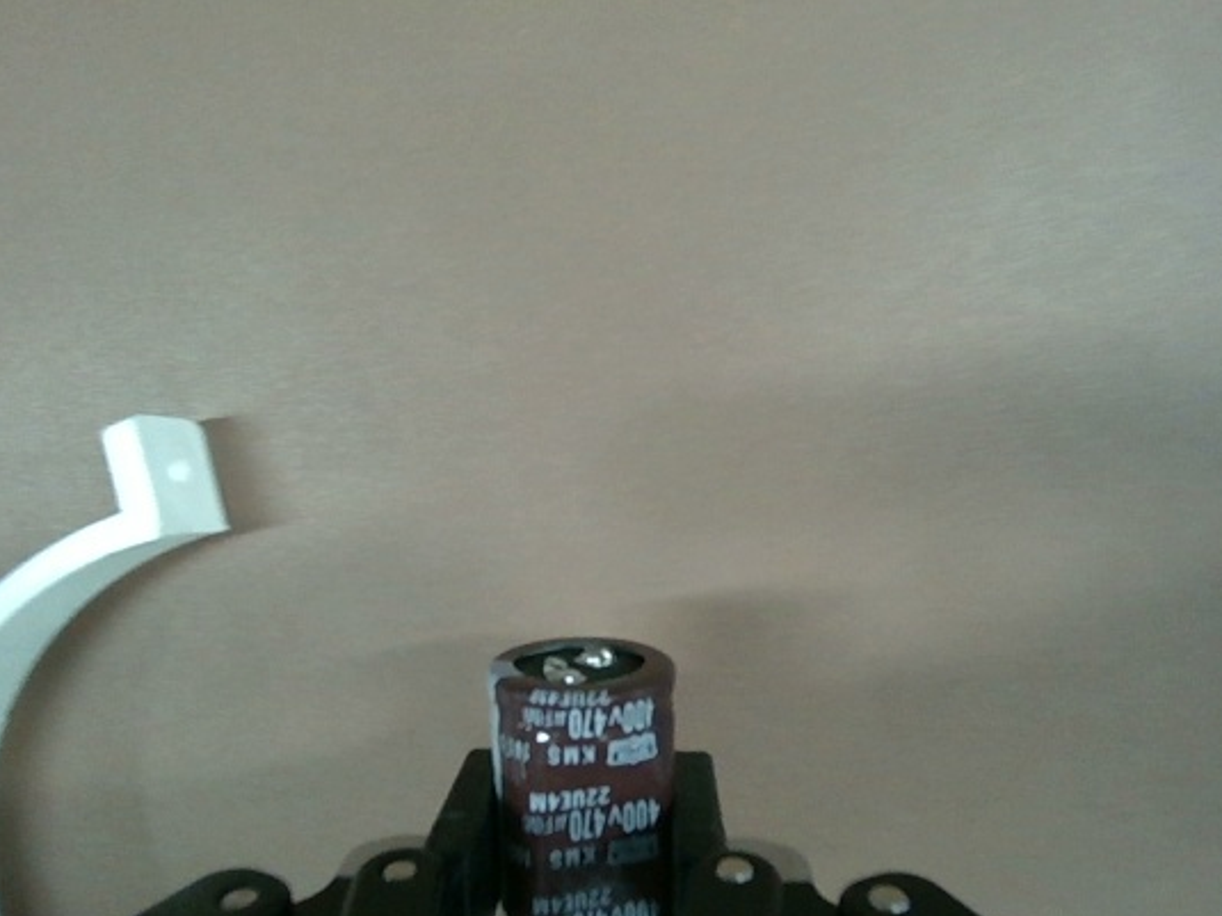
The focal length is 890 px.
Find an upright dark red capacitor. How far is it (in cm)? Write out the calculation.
Location: (583, 752)
Edge pixels: (505, 837), (663, 837)
Span in pixels = 663 − 505 = 158 px
Actual span ≈ 2.4 cm
Depth = focal length × actual span ÷ span in pixels = 890 × 2.4 ÷ 158 = 13.5 cm
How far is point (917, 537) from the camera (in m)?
0.198
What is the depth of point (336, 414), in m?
0.197
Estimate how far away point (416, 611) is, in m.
0.199
